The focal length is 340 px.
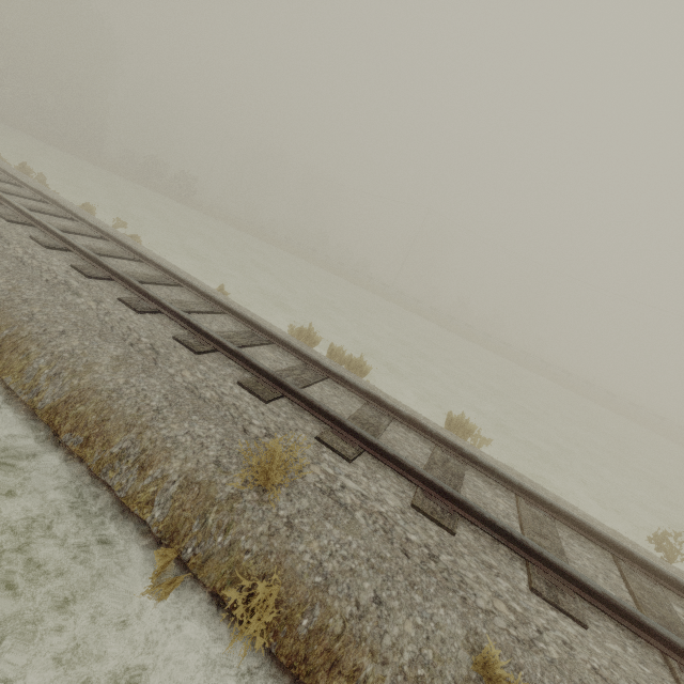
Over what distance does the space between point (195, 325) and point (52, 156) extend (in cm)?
3491

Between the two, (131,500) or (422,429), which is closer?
(131,500)

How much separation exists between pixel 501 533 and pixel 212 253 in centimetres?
2043

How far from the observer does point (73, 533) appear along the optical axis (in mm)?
3236

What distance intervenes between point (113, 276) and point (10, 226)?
261 cm

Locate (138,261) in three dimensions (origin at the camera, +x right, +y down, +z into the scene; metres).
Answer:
(-4.95, -1.96, 8.32)

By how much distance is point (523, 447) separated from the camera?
39.4 ft

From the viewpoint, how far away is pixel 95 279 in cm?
623

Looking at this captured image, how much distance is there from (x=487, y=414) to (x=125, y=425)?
527 inches

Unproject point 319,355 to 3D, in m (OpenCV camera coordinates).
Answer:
(-0.55, 0.32, 8.12)

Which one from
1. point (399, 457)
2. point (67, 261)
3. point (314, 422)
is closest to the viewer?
point (399, 457)

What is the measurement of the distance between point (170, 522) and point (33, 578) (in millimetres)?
1156

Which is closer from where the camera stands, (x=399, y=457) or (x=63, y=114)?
(x=399, y=457)

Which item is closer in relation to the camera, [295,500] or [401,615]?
[401,615]

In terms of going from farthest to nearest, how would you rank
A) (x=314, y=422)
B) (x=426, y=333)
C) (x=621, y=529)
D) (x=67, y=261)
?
(x=426, y=333)
(x=621, y=529)
(x=67, y=261)
(x=314, y=422)

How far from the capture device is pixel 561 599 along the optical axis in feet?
11.7

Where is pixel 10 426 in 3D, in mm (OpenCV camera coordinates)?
(-3713, 951, 3826)

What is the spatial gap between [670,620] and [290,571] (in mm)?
4642

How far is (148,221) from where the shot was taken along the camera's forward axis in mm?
20672

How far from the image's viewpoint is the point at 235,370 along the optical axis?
17.4 ft

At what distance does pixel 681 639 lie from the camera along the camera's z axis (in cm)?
351

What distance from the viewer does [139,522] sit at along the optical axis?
3.28 metres

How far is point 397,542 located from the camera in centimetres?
358
